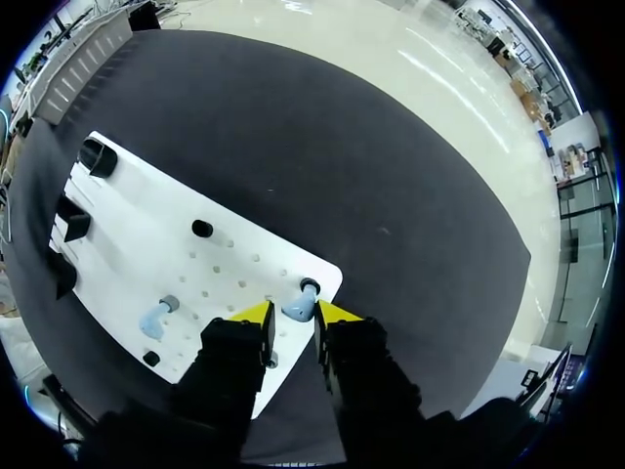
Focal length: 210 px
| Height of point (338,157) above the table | 0.0 centimetres |
